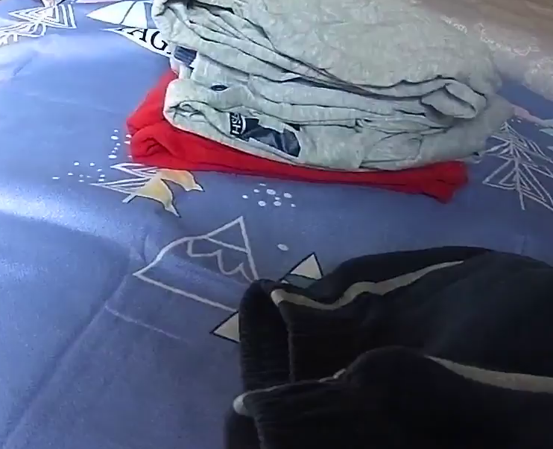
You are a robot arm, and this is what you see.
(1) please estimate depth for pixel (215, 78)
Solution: 39.6 cm
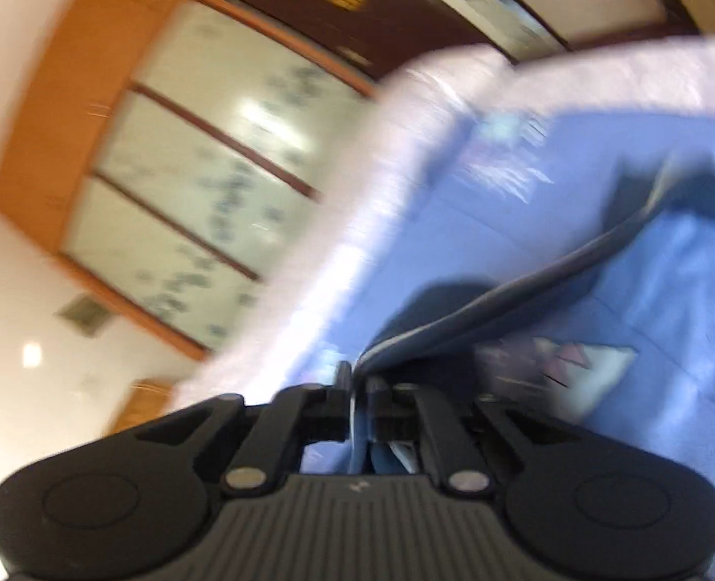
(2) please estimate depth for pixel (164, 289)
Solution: 226.2 cm
